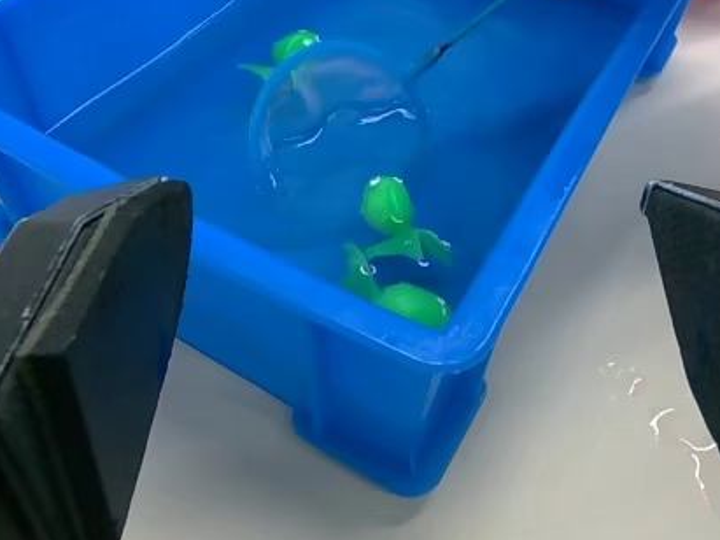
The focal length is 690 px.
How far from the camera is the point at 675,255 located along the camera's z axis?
0.090 m

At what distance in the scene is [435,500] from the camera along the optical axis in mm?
196

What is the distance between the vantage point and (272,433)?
0.209 m

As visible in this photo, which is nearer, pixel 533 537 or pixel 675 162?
pixel 533 537

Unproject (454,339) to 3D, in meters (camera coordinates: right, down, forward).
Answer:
(0.020, 0.014, 0.147)

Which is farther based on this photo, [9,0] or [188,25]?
[188,25]

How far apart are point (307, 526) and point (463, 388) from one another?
57 millimetres

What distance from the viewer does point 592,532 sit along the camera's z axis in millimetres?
191

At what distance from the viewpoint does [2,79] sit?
0.231 m

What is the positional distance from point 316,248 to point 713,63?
0.234 m

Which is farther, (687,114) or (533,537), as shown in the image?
(687,114)

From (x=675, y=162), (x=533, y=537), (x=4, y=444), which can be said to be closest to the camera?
(x=4, y=444)

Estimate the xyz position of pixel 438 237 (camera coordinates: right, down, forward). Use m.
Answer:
(0.027, -0.011, 0.238)

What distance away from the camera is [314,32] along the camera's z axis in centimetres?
31.3

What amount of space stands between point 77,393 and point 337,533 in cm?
14.5

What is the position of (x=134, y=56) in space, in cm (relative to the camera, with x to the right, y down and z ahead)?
(-9.1, -8.5, 27.4)

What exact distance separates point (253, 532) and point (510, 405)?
0.084m

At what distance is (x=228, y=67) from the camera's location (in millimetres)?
291

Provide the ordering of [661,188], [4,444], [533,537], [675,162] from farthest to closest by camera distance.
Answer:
[675,162] → [533,537] → [661,188] → [4,444]

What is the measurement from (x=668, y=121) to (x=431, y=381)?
0.686 ft

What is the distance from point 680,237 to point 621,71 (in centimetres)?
13.8

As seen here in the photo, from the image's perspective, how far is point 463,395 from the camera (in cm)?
20.0

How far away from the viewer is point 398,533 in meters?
0.191
